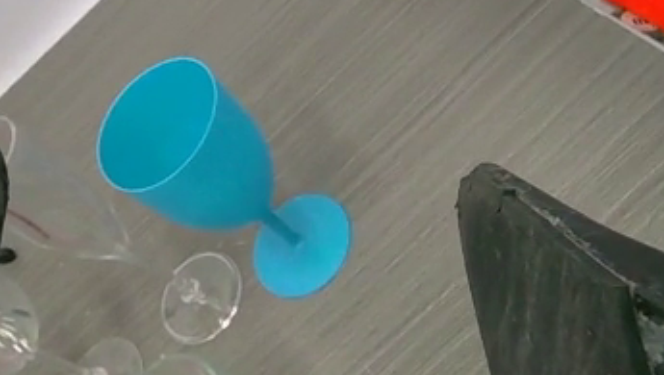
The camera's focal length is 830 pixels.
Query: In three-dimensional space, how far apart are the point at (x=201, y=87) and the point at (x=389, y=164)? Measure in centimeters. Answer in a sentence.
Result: The direct distance between the point at (x=201, y=87) and the point at (x=389, y=164) works out to 15.7 centimeters.
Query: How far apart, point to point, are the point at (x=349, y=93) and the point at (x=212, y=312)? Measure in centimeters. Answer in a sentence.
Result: The direct distance between the point at (x=349, y=93) and the point at (x=212, y=312) works out to 18.6 centimeters.
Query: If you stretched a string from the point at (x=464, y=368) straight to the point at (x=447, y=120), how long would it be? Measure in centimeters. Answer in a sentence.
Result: As the crow flies, the point at (x=464, y=368) to the point at (x=447, y=120) is 16.5 centimeters.
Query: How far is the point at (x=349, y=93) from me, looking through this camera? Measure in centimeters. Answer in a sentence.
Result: Relative to the camera, the point at (x=349, y=93) sits at a depth of 61.7 centimeters.
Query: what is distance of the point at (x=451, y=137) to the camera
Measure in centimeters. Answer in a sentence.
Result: In camera coordinates, the point at (x=451, y=137) has a depth of 55.6 centimeters.
